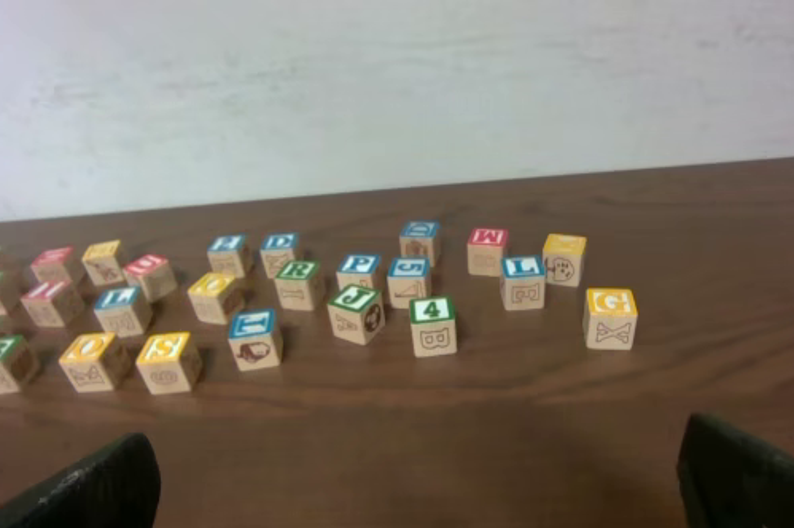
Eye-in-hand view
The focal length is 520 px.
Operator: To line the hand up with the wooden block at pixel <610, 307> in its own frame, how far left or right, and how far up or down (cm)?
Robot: 13.4 cm right, then 8.5 cm down
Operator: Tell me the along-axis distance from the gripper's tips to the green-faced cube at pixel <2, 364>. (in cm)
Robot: approximately 23.4 cm
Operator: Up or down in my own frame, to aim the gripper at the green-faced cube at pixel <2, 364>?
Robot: down
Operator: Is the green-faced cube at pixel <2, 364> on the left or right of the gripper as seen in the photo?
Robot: left
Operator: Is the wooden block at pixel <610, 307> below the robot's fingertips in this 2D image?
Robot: no
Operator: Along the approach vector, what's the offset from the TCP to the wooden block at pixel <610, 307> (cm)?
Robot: approximately 23.2 cm
